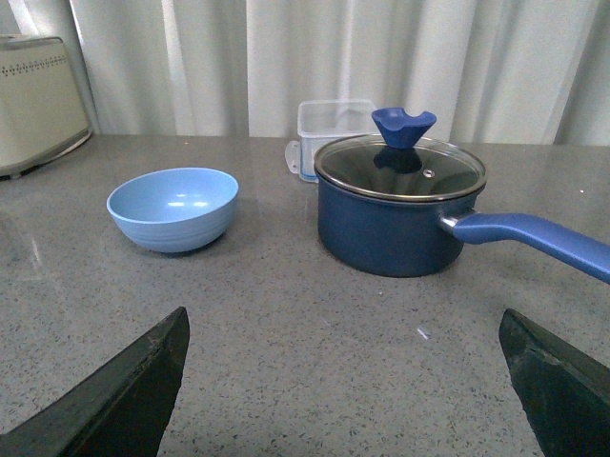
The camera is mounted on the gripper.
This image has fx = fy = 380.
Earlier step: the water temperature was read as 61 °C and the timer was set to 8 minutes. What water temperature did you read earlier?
The water temperature was 61 °C.
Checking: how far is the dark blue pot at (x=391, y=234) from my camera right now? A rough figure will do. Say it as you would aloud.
Thirty-four centimetres
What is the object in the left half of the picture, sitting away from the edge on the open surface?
A light blue bowl
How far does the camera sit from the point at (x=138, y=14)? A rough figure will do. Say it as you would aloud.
Sixty-seven centimetres
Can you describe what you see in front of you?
A light blue bowl and a dark blue pot with a glass lid and a long handle sit on a speckled grey surface, with a clear container behind the pot and a beige object at the left edge.
